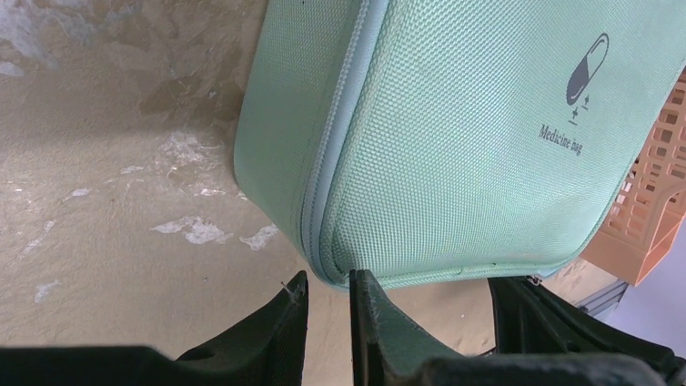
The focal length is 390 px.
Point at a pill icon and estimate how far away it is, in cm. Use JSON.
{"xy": [593, 58], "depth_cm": 19.0}
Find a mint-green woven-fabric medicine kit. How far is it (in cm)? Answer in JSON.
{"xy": [451, 107], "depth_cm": 15.1}
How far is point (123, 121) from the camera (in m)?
0.168
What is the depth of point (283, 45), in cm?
16.5
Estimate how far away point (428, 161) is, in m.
0.155
